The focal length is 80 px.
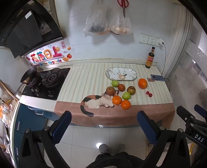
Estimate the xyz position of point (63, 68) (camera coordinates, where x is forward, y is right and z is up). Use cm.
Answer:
(81.5, -46.4, 22.7)

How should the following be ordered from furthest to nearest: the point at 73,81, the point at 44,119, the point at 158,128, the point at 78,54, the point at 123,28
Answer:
the point at 44,119
the point at 78,54
the point at 73,81
the point at 123,28
the point at 158,128

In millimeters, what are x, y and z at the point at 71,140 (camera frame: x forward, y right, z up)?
(981, -517, -840)

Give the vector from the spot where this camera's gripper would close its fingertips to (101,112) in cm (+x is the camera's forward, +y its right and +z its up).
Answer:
(37.3, -1.4, -12.6)

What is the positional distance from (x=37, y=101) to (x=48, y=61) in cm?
53.1

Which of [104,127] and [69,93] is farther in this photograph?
[104,127]

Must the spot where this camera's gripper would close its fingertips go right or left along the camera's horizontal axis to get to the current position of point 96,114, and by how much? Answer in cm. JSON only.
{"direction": "left", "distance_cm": 5.1}

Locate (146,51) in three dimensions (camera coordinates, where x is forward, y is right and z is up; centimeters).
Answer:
(66.8, 43.5, 37.2)

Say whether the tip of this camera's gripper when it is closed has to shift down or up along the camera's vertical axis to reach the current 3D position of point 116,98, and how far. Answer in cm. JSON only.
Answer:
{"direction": "down", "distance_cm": 3.3}

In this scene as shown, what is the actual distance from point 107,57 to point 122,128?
3.373 feet

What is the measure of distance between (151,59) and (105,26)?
0.530 m

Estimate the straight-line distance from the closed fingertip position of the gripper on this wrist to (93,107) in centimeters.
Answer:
41.3

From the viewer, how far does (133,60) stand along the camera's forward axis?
76.8cm

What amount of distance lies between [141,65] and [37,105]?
3.712 feet

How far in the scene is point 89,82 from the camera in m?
0.666

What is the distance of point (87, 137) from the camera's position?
3.371 ft

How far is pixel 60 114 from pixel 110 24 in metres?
0.783

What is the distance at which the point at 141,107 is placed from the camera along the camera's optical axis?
1.655 ft

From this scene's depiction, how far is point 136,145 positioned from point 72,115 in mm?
1070

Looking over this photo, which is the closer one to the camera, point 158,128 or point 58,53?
point 158,128

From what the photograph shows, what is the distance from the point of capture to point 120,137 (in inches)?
40.02

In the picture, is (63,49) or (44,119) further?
(44,119)

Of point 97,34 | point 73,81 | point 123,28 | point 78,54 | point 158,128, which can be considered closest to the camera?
point 158,128

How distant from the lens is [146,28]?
1.538ft

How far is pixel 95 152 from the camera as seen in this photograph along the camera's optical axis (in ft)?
2.882

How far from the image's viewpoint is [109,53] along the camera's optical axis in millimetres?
739

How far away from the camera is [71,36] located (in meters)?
0.581
